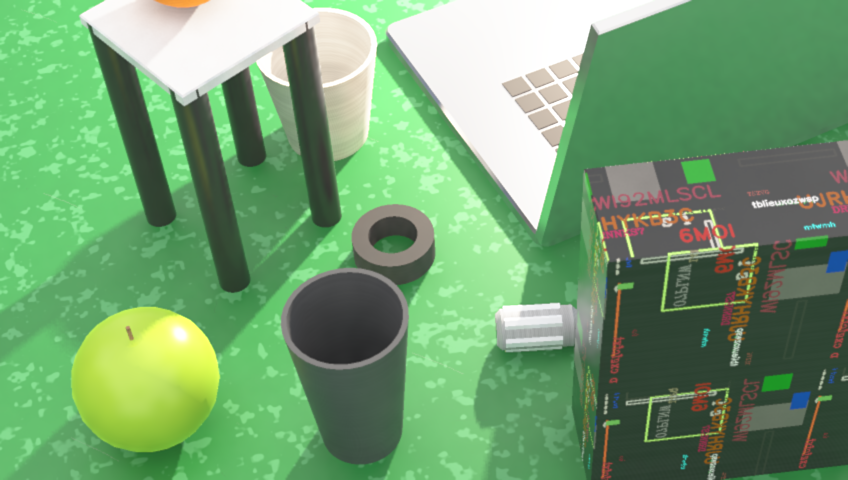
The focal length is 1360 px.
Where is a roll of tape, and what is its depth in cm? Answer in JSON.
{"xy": [394, 225], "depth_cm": 89.1}
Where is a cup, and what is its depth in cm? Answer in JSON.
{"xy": [350, 334], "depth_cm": 77.3}
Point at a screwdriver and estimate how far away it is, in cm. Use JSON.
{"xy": [535, 327], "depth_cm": 81.3}
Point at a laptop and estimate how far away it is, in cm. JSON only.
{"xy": [623, 86], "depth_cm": 74.2}
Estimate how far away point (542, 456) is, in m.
0.781
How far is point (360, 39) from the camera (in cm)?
92.9
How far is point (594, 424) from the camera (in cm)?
71.1
